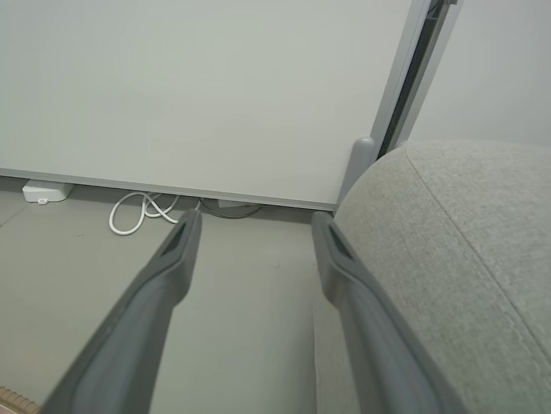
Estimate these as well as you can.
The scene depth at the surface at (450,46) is 46.0 cm.
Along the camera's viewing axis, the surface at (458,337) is 13.3 cm out.
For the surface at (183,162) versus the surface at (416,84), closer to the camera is the surface at (416,84).
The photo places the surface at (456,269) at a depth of 15.5 cm.
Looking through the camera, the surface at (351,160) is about 58.1 cm away.
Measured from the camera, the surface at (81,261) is 51.9 cm away.
